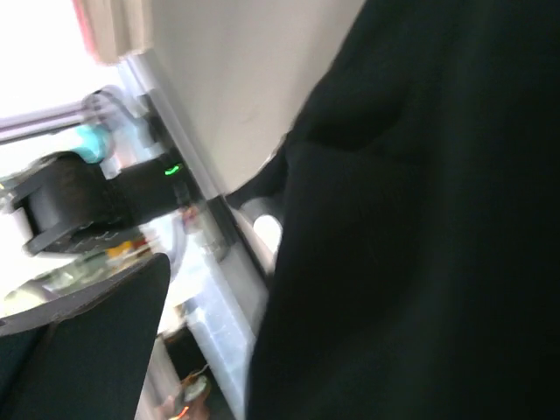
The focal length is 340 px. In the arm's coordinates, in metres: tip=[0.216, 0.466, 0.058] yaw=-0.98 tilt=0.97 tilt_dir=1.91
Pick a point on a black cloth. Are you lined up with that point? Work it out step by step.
Black cloth: pixel (413, 306)
Spot straight below the gripper: (348, 220)
Gap right in the image ≈ 0.058 m
Gap up in the image ≈ 0.020 m (measured parallel to the ground, though from here the point appears below the landing spot)
Image right, in the arm's axes = (cos(yaw), sin(yaw)) = (cos(-0.98), sin(-0.98)) = (0.557, -0.830)
Image up, in the arm's axes = (-sin(yaw), cos(yaw)) = (0.830, 0.557)
Move = gap right × image right + gap up × image up = 0.058 × (0.557, -0.830) + 0.020 × (0.830, 0.557) = (0.049, -0.037) m
Goal = tip + move = (0.216, 0.466) + (0.049, -0.037) = (0.265, 0.429) m
Distance to move = √(0.049² + (-0.037)²) = 0.061 m
Lined up (within 0.02 m)? 0.061 ≥ 0.02, so no
